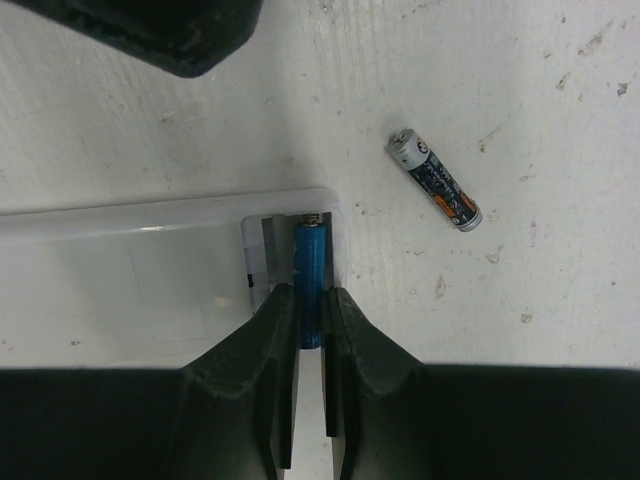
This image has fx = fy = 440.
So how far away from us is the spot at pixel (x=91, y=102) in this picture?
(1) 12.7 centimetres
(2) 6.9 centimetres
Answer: (1) 12.7 centimetres
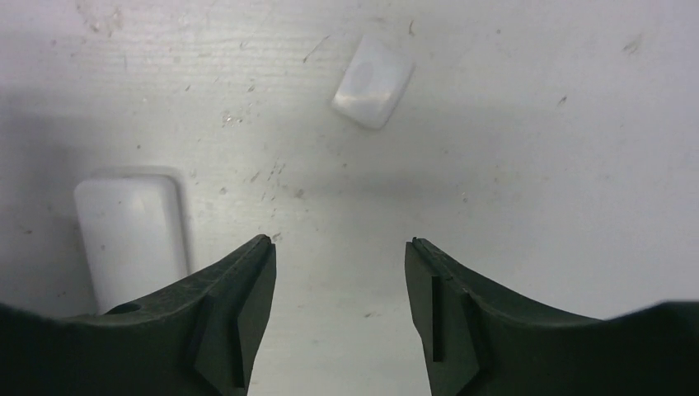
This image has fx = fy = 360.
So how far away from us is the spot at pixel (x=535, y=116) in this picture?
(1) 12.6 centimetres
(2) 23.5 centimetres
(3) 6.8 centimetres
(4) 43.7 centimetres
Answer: (2) 23.5 centimetres
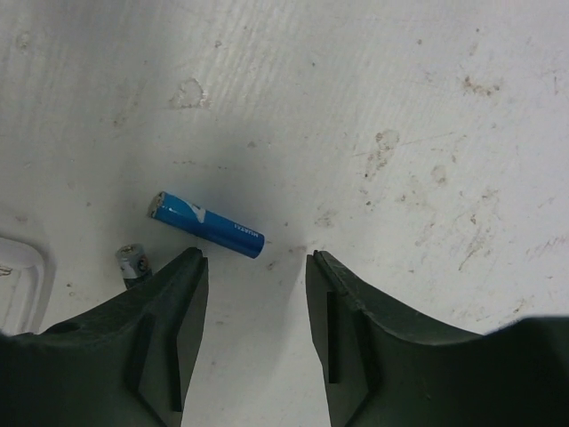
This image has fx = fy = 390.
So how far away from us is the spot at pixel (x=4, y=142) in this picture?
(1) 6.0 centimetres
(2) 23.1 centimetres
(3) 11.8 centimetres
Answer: (3) 11.8 centimetres
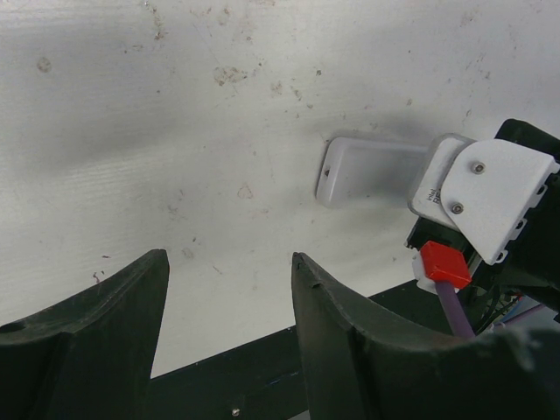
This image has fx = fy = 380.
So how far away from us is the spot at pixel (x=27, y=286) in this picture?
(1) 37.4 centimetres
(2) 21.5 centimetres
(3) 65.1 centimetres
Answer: (2) 21.5 centimetres
